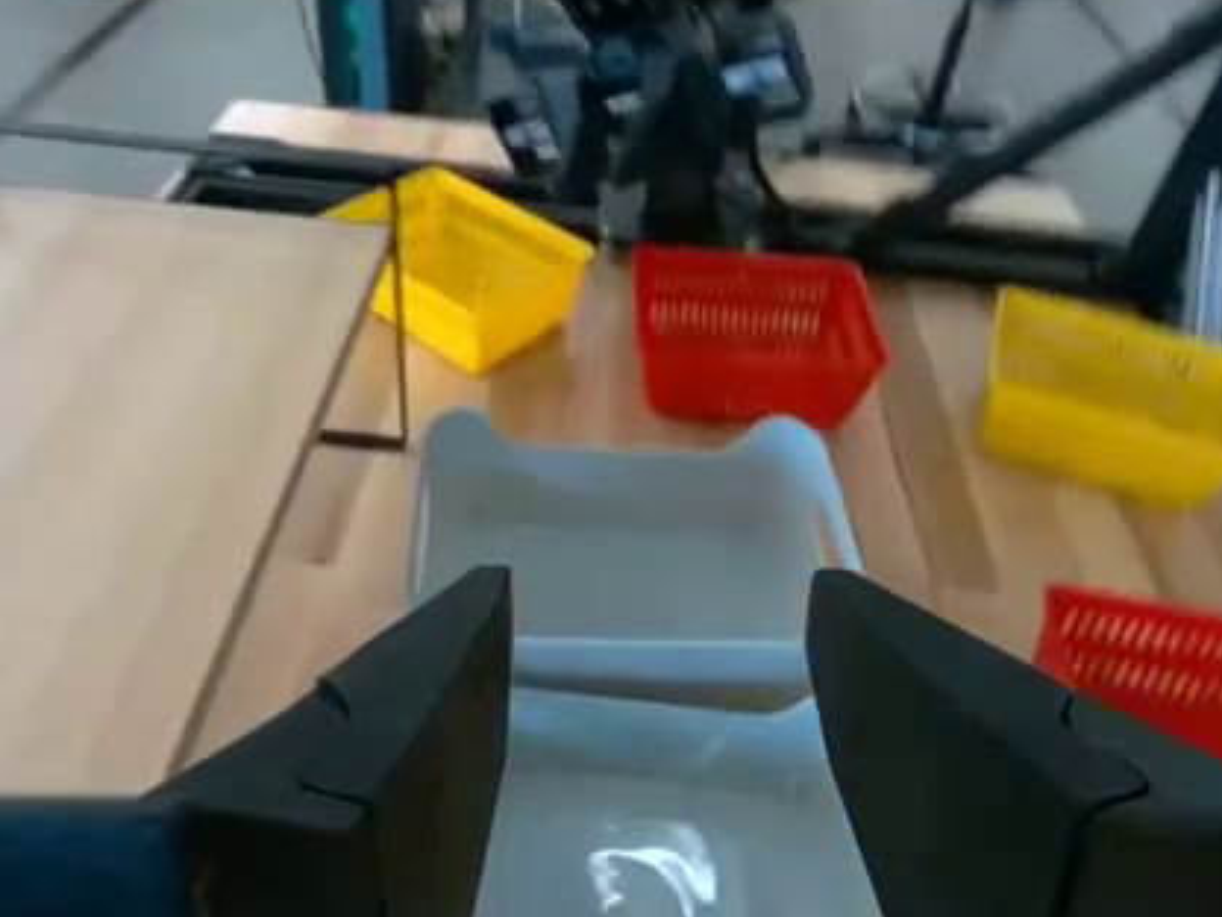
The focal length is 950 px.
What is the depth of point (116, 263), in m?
0.43
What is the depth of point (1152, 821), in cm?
5.6
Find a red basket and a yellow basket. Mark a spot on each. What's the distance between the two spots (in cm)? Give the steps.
Red basket: at (756, 327), depth: about 65.6 cm
Yellow basket: at (1150, 442), depth: about 55.2 cm
Gap in the image plane: about 22.7 cm
Depth gap = 65.6 - 55.2 = 10.4 cm
Straight-line distance = sqrt(gap in the image plane^2 + depth gap^2) = sqrt(22.7^2 + 10.4^2) = 25.0 cm
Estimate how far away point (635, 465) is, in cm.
51.8
